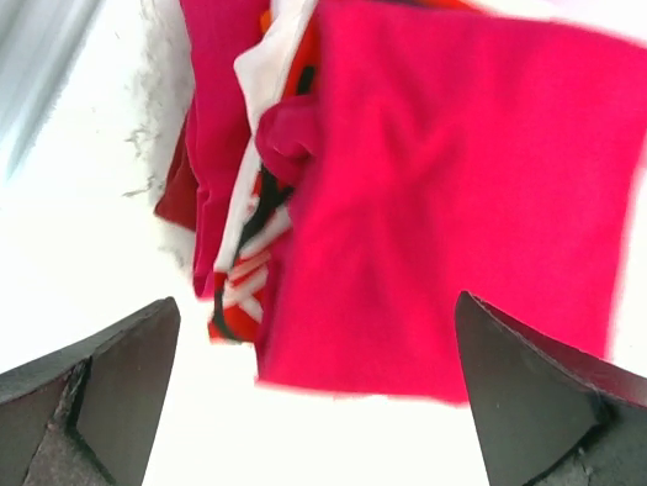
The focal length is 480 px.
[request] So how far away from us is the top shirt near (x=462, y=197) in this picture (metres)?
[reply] Maybe 0.211 m.
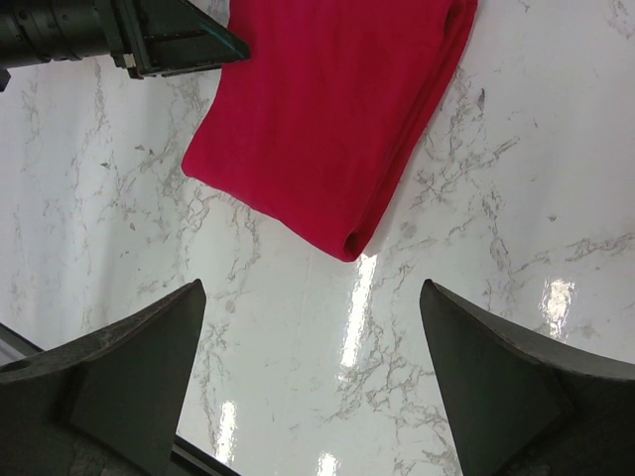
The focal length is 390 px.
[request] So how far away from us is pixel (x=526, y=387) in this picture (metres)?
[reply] Maybe 0.076 m.
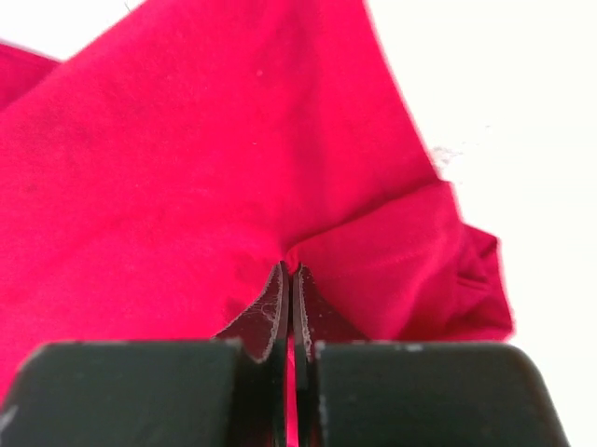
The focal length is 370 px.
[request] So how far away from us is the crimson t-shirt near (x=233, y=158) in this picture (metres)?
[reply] Maybe 0.148 m.
